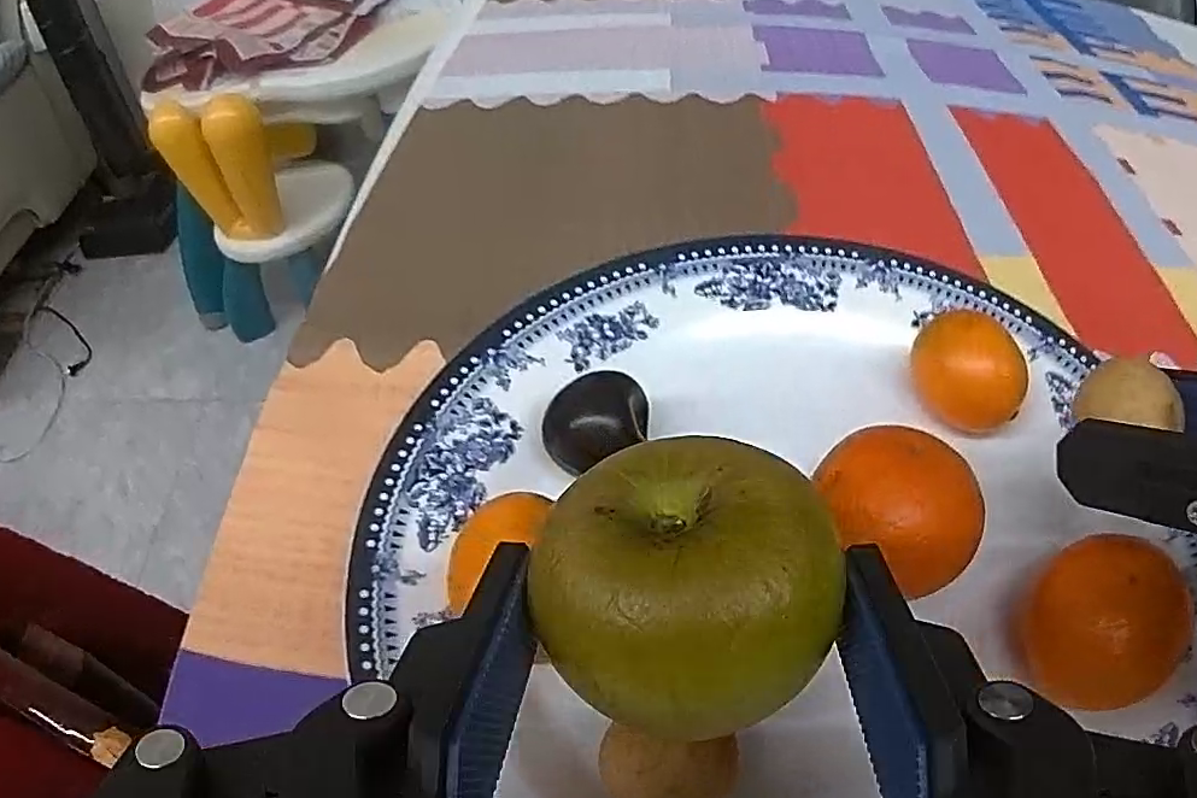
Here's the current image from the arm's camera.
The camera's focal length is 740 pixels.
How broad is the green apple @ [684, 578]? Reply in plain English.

Side to side, the width of the green apple @ [684, 578] is about 4.6 cm.

